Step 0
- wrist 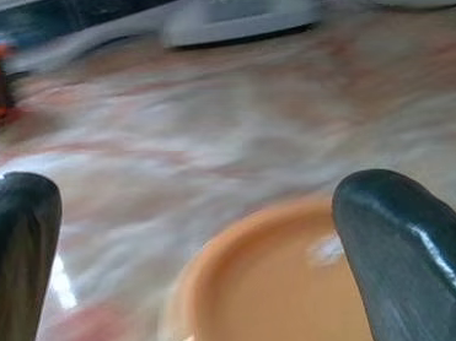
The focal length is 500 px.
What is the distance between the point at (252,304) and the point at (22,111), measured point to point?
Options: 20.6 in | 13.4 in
20.6 in
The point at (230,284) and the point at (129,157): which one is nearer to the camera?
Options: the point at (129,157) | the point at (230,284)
the point at (230,284)
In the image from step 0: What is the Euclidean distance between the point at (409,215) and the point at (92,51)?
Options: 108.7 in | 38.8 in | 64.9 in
38.8 in
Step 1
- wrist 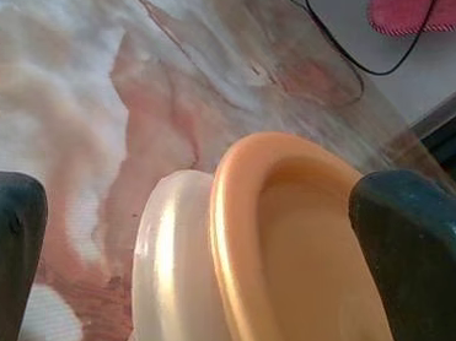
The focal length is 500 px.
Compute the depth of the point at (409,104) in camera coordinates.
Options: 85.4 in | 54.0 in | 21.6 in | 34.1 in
34.1 in
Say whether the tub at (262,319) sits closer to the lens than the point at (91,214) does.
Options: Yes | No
Yes
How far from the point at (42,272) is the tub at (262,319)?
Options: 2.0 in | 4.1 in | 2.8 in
2.8 in
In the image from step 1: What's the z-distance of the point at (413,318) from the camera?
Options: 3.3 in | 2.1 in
3.3 in
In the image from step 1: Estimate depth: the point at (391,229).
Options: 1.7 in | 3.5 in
3.5 in
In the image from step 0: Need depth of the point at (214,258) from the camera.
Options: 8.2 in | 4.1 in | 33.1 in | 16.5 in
8.2 in
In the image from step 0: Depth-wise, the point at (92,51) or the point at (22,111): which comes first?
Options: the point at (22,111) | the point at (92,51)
the point at (22,111)
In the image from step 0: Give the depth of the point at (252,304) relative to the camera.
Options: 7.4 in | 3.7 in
7.4 in
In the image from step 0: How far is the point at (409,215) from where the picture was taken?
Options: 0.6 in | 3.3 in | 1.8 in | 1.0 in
3.3 in
